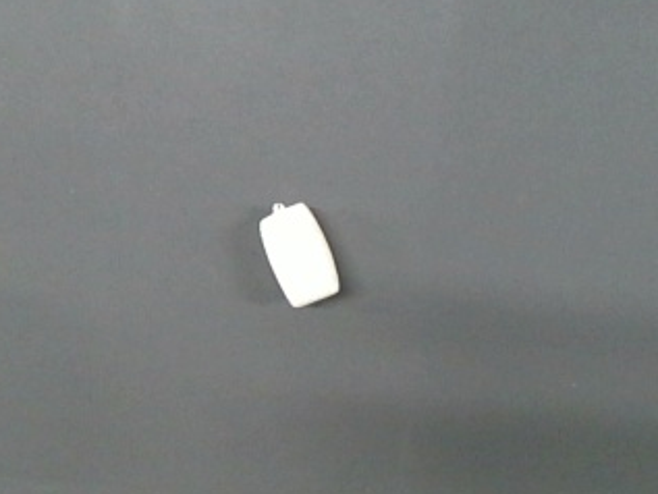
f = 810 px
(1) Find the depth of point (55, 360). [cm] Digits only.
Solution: 57.1
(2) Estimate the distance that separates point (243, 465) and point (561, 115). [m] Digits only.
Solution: 0.327
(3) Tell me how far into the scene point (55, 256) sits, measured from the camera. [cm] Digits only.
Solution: 55.6
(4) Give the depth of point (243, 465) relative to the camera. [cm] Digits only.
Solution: 58.1
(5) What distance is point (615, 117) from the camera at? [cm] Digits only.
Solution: 52.7
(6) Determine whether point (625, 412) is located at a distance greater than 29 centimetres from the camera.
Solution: Yes
